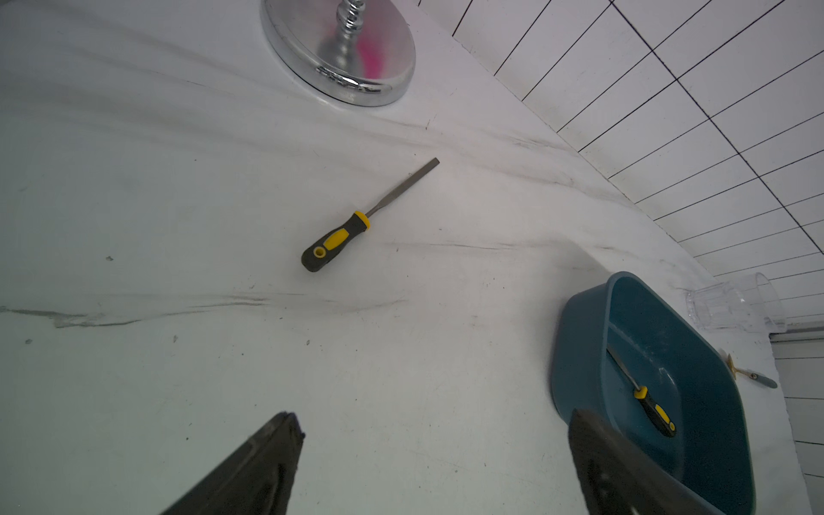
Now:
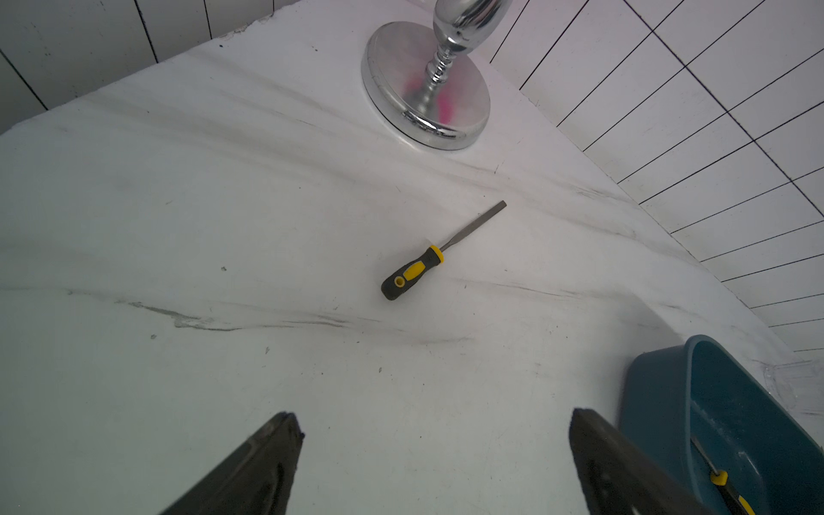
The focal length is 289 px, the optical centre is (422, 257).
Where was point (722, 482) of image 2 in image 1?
[643, 395]
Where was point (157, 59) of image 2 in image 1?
out of view
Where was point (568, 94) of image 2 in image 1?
[503, 38]
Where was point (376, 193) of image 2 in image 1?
[291, 160]
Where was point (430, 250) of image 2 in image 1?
[355, 216]
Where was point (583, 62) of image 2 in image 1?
[513, 1]
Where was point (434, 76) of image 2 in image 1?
[347, 22]
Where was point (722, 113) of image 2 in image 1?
[648, 53]
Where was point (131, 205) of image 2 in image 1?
out of view
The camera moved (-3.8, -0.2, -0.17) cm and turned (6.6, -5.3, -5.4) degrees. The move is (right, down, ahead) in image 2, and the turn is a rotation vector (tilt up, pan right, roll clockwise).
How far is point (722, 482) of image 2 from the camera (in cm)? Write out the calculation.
Match in image 1: (643, 395)
Lens distortion: small, but non-square pixels can throw off triangulation
Depth by eye ≈ 30.2 cm
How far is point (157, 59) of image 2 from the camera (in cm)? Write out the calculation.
Match in image 1: out of view, so can't triangulate
Depth by eye ≈ 23.1 cm
